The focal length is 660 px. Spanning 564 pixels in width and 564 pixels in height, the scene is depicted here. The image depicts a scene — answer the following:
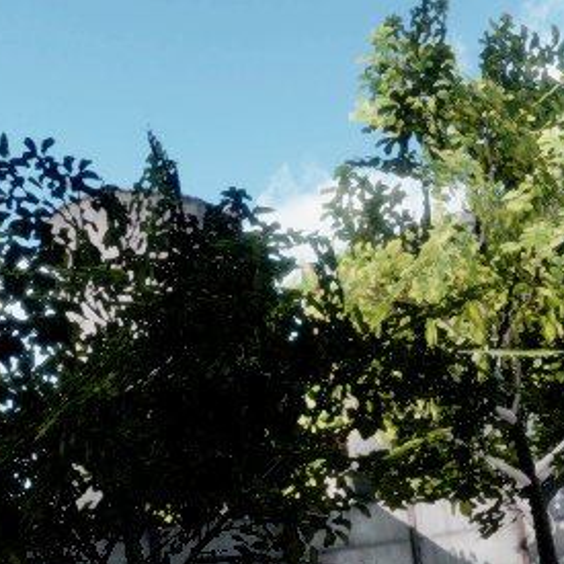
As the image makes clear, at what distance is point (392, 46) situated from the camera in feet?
32.7

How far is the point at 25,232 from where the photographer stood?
6476mm

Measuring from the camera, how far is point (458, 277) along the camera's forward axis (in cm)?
726

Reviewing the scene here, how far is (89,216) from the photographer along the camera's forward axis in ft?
274

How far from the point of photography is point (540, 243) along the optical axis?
273 inches

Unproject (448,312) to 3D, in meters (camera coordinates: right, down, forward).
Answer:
(1.49, 0.30, 5.73)

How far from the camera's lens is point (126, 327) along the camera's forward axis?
974 cm

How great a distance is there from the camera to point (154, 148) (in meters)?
6.91

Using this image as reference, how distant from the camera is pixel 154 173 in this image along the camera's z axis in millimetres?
6896

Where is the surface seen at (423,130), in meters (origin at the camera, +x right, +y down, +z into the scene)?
(2.06, -2.07, 9.70)

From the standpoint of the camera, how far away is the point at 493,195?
7.75 meters

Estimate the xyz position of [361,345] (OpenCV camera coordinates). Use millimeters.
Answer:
(713, 577, 5630)
